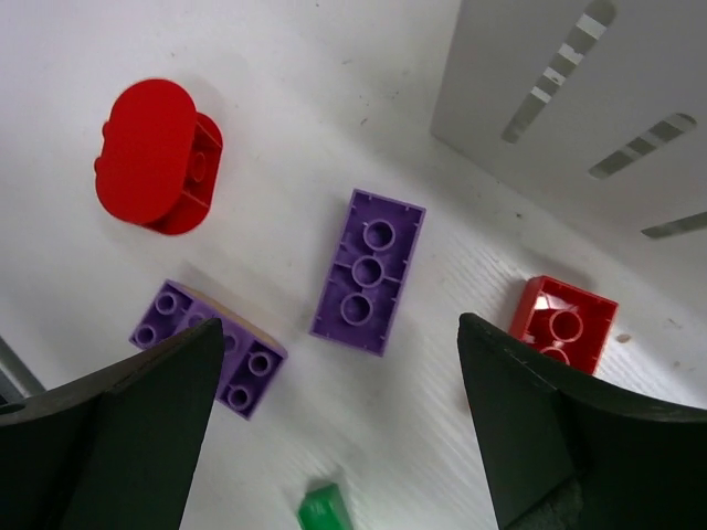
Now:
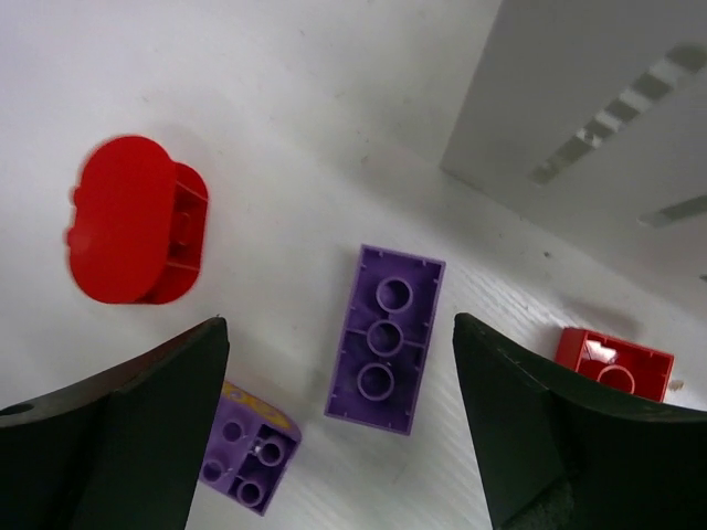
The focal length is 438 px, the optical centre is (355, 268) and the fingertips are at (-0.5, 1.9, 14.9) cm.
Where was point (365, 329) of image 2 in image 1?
[351, 263]
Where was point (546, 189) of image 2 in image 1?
[514, 146]
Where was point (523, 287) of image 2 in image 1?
[495, 243]
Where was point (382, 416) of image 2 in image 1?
[360, 339]
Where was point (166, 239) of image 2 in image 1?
[183, 171]
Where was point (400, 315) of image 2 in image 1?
[383, 252]
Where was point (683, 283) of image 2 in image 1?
[627, 239]
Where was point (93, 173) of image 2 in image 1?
[122, 110]
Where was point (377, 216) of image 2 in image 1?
[371, 171]
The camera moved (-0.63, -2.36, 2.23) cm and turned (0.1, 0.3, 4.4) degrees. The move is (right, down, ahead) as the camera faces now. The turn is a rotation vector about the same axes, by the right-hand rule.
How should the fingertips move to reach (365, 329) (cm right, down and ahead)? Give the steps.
In image 1: (351, 263)
Lens distortion: small
Without the rotation = (351, 263) rotated by (-0.1, -0.3, -4.4) degrees = (348, 264)
Disparity in y = 264 - 329 = -65 px
Pixels from centre = 264 - 268 = -4 px
Depth = (focal length · move down - pixels from centre · move ahead) / disparity = (438 · (-2.36) - (-4) · 2.23) / (-65) = (-1033.68 - (-8.92)) / (-65) = -1024.76 / (-65) = 15.8 cm
Right of the camera = (x - centre x) · depth / focal length = (365 - 355) · 15.8 / 438 = 0.4 cm
Down from the camera = (y - centre y) · depth / focal length = (329 - 268) · 15.8 / 438 = 2.2 cm
From the fingertips = (right, down, depth) - fingertips = (0.4, 2.2, 15.8) - (-0.5, 1.9, 14.9) = (0.9, 0.3, 0.9) cm
Between the fingers? yes
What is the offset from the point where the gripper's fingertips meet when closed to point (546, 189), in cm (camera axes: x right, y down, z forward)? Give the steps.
In image 1: (514, 146)
Lens distortion: small
Without the rotation = (514, 146) rotated by (-0.1, -0.3, -4.4) degrees = (502, 135)
Disparity in y = 135 - 189 = -54 px
Pixels from centre = 135 - 268 = -133 px
Depth = (focal length · move down - pixels from centre · move ahead) / disparity = (438 · (-2.36) - (-133) · 2.23) / (-54) = (-1033.68 - (-296.59)) / (-54) = -737.09 / (-54) = 13.6 cm
Right of the camera = (x - centre x) · depth / focal length = (546 - 355) · 13.6 / 438 = 5.9 cm
Down from the camera = (y - centre y) · depth / focal length = (189 - 268) · 13.6 / 438 = -2.5 cm
From the fingertips = (right, down, depth) - fingertips = (5.9, -2.5, 13.6) - (-0.5, 1.9, 14.9) = (6.4, -4.4, -1.3) cm
Between the fingers? no
